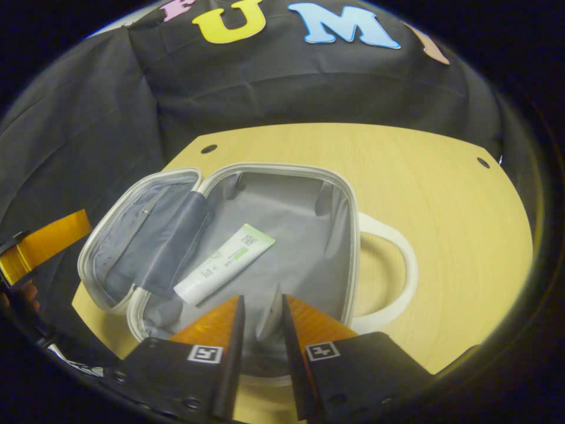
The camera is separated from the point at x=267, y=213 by 0.285 metres.
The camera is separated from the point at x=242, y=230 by 0.254 metres.
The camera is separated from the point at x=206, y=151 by 0.518 metres.
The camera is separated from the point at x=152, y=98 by 0.616 metres.
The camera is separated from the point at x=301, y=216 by 0.276 metres.
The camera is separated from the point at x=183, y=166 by 0.476 metres.
